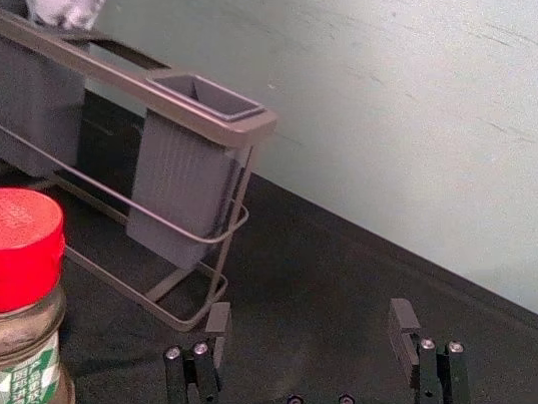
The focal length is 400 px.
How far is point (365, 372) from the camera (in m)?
0.311
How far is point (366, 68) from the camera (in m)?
0.729
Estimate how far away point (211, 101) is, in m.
0.276
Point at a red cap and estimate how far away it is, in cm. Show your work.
Pixel: (13, 227)
Endpoints: (13, 188), (13, 309)
Span in the image = 309 - 188 = 121 px
Real span ≈ 3.6 cm
Distance from the camera = focal length * real span / span in the image = 400 * 3.6 / 121 = 11.9 cm
